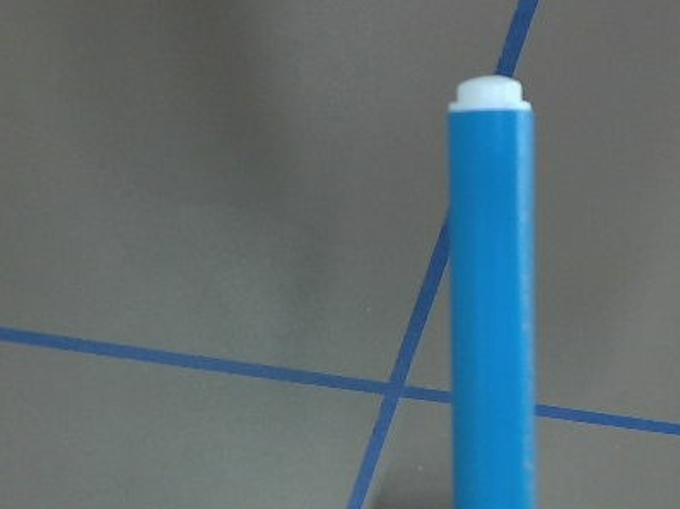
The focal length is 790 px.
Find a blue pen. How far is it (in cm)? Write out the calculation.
Pixel: (489, 113)
Endpoints: (454, 316), (532, 315)
Size in pixels = √((532 − 454)² + (316 − 315)²) = 78 px
Real size ≈ 1.4 cm
Distance = focal length × real size ÷ size in pixels = 790 × 1.4 ÷ 78 = 14.2 cm
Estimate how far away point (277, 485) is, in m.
0.53
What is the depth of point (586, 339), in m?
0.50
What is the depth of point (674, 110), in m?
0.43
